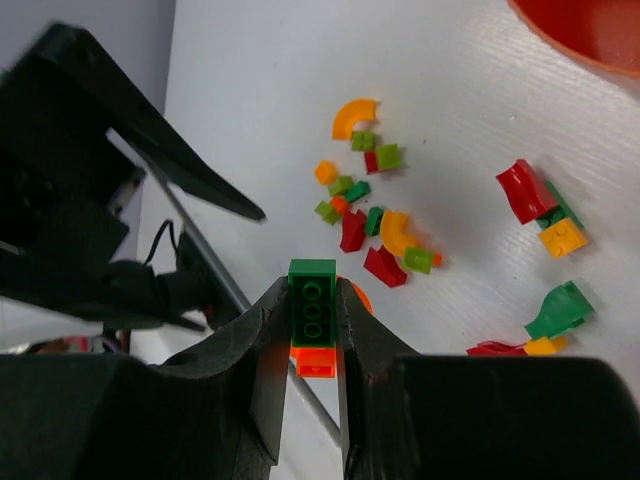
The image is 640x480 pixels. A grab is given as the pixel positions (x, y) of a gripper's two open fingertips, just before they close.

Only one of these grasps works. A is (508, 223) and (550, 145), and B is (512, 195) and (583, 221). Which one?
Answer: A

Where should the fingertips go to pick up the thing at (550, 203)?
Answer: [[516, 226], [579, 186]]

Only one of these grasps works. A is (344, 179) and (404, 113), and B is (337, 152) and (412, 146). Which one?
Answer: B

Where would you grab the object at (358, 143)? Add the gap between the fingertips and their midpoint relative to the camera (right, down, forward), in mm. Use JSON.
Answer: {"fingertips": [[351, 93], [387, 189]], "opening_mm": 86, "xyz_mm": [32, -77, 309]}

